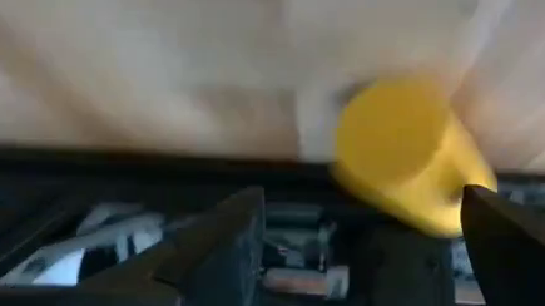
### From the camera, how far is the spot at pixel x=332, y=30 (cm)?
Approximately 9.0 cm

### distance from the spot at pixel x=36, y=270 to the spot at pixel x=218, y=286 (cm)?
Approximately 11.1 cm

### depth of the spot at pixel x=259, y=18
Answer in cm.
Approximately 9.0 cm

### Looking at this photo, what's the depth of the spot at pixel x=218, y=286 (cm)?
Approximately 7.7 cm

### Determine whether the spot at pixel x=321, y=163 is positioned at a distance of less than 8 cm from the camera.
No

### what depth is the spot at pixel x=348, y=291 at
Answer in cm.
Approximately 14.9 cm

